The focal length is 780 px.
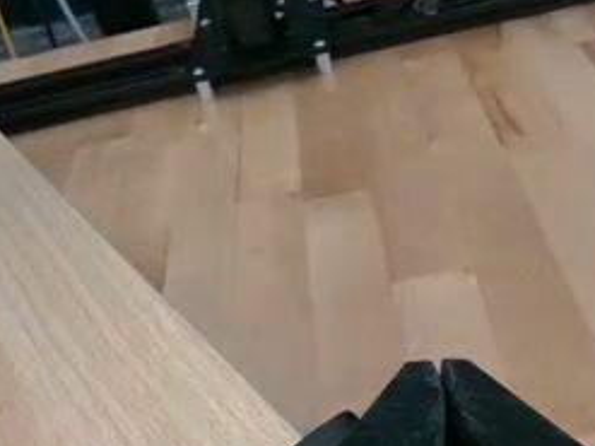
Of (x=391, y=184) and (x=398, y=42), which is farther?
(x=398, y=42)

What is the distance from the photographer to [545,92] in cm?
58.2

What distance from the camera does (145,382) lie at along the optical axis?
0.750 ft

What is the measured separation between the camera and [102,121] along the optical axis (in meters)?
0.718

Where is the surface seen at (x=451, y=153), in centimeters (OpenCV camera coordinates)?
(11.0, -4.9, 55.0)

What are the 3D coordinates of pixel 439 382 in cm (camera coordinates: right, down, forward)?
(1.8, 2.0, 9.5)

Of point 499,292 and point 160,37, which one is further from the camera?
point 160,37

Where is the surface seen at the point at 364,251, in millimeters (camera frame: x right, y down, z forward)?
(43, 18, 485)

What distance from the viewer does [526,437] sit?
3.01 inches

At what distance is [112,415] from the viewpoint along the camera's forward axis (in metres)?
0.221

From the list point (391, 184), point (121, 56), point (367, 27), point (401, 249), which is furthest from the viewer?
point (121, 56)

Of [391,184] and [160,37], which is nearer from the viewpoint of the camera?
[391,184]

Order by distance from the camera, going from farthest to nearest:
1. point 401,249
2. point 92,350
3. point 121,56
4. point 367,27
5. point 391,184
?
point 121,56, point 367,27, point 391,184, point 401,249, point 92,350

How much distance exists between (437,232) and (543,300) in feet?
0.295

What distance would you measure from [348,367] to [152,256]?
0.184m

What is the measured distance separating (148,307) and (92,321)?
0.061 feet

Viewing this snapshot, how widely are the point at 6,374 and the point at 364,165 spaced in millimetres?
356

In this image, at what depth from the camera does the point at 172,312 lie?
25.1cm

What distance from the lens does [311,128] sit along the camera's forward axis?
621 millimetres

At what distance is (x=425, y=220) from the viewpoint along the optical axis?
49.7 cm

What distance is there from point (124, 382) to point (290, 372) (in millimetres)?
199

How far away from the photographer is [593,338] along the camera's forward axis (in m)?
0.385
